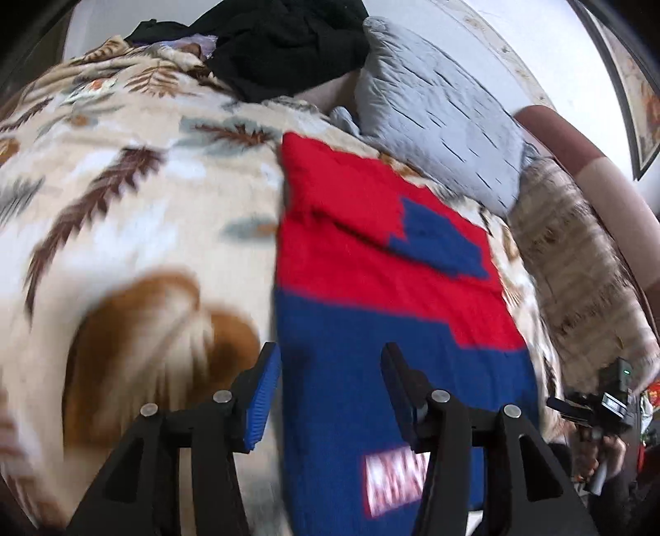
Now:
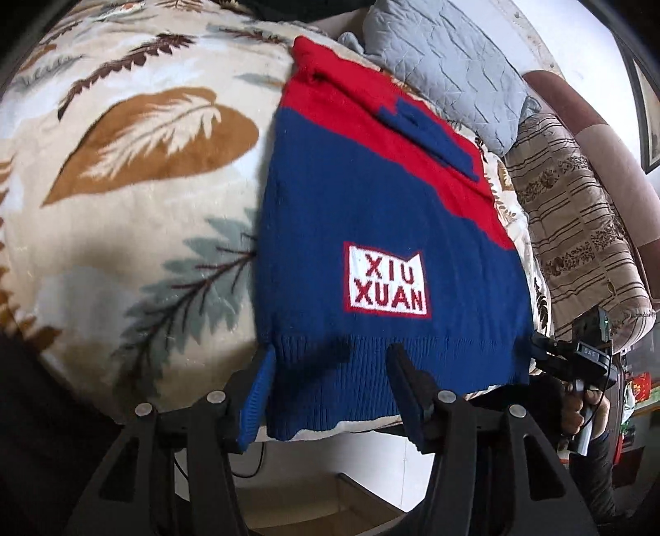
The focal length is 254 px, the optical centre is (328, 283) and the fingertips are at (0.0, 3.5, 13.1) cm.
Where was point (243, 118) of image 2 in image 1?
[239, 325]
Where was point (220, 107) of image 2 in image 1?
[208, 311]
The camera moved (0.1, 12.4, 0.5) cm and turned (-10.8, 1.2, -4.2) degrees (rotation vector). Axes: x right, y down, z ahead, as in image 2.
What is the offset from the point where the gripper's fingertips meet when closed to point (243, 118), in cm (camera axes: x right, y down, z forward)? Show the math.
Match in image 1: (239, 325)
Lens distortion: too large to triangulate
Depth ≈ 16.6 cm
Right of the camera ≈ -6.9 cm
Down from the camera ≈ -13.4 cm
Offset = (right, down, depth) - fingertips = (-6.9, -13.4, 16.6) - (0.0, 3.5, 13.1) = (-6.9, -16.9, 3.5) cm
Between the fingers? no
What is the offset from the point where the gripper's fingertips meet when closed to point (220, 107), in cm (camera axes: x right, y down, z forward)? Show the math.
Match in image 1: (208, 311)
Lens distortion: too large to triangulate
Depth ≈ 15.5 cm
Right of the camera ≈ -8.8 cm
Down from the camera ≈ -14.3 cm
Offset = (right, down, depth) - fingertips = (-8.8, -14.3, 15.5) - (0.0, 3.5, 13.1) = (-8.8, -17.8, 2.4) cm
Between the fingers? no
